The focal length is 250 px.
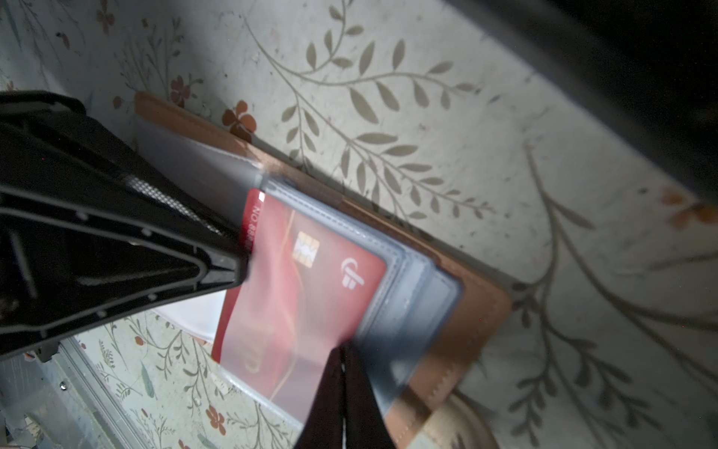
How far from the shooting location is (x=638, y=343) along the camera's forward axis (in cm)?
6.3

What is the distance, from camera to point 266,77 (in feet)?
0.298

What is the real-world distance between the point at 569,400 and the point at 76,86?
258 mm

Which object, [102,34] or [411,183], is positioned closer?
[411,183]

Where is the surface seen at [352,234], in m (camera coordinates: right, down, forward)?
(0.002, 0.004, 0.083)

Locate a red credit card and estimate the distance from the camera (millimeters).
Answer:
(310, 295), 92 millimeters

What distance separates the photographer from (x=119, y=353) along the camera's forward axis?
0.645 ft

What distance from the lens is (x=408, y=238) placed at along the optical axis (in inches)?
3.18

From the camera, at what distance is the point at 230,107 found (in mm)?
100

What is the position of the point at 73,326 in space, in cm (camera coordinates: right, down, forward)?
(-9.3, 3.4, 8.5)

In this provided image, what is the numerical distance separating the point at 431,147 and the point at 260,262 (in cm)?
7.2

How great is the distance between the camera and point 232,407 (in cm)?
14.7

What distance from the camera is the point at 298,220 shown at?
0.291 feet

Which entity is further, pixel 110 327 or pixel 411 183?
pixel 110 327

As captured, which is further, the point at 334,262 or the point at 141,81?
the point at 141,81

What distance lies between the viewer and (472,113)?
6.7 centimetres

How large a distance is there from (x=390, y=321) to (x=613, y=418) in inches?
2.51

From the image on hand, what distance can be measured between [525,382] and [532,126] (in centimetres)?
7.0
